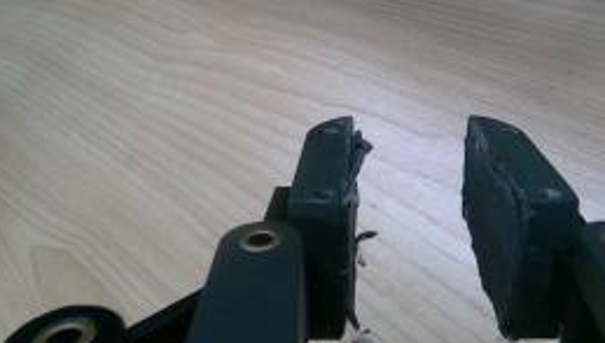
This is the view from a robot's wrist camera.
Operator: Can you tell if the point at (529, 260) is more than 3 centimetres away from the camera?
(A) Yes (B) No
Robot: A
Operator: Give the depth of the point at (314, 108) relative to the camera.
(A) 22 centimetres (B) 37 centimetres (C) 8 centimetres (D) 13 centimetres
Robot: A
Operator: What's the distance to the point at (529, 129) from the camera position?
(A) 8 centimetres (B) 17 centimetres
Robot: B
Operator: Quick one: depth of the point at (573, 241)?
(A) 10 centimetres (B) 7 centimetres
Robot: B
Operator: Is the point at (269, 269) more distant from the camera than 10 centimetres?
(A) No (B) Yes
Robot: A
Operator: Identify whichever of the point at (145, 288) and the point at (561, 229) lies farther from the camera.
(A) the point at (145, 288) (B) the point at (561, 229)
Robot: A
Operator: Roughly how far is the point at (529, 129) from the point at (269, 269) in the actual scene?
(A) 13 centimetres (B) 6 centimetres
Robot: A
